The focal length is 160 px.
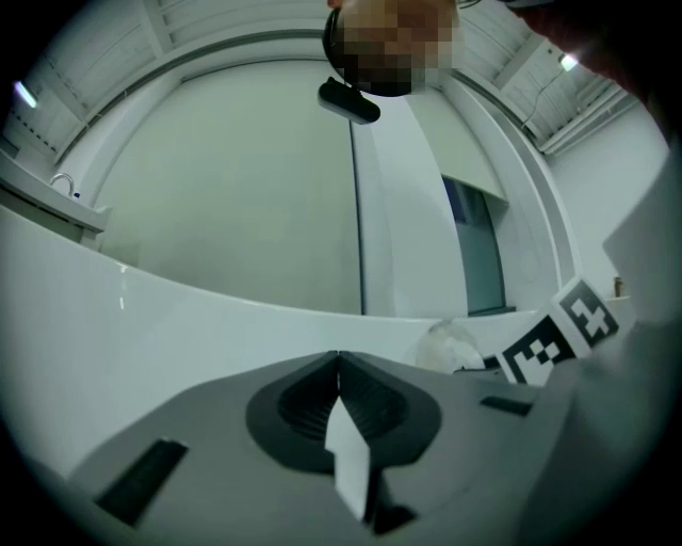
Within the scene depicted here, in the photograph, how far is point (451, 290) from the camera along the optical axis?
1.073 feet

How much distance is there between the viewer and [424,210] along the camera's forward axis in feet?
1.15

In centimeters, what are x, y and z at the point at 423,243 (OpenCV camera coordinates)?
(18.4, -6.9, 33.3)

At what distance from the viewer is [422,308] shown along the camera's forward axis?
1.002 ft

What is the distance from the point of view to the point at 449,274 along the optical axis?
1.092ft

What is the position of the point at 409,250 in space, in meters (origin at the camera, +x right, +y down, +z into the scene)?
(0.145, -0.052, 0.323)

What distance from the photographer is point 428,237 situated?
1.110ft

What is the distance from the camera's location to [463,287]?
335mm

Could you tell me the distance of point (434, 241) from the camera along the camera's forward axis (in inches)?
13.36

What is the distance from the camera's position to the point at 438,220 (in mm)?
353

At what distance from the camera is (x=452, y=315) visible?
317 mm
